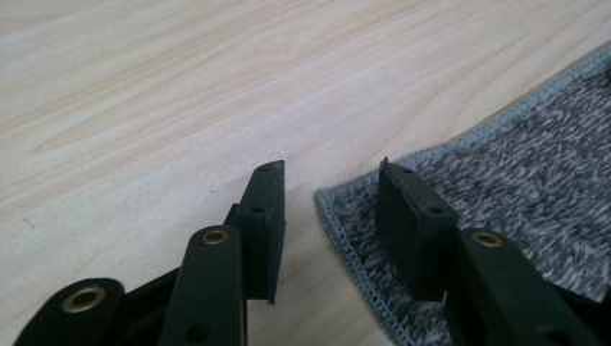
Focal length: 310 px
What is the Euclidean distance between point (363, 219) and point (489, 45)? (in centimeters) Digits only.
11.0

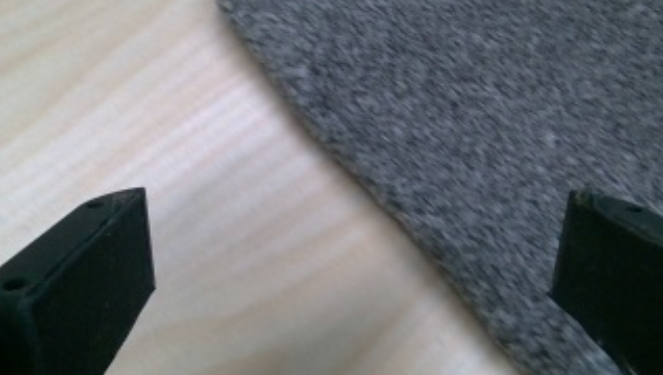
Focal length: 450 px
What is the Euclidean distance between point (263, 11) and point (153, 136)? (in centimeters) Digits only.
5.9

